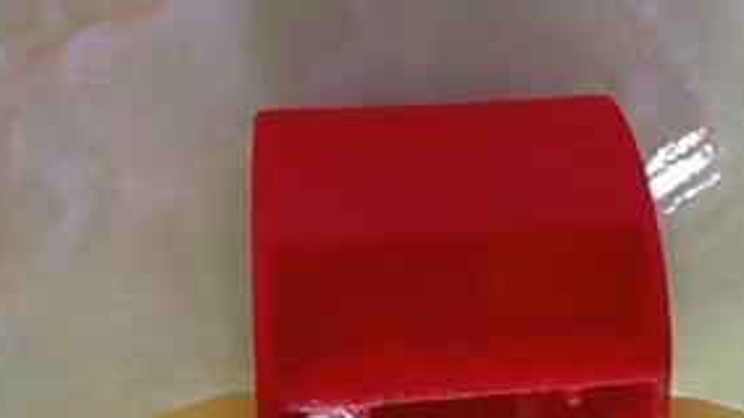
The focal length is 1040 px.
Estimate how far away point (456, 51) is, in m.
0.095
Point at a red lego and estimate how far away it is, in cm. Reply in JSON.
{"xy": [461, 287], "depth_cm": 8.2}
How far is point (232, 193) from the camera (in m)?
0.095
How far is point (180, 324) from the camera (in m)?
0.097
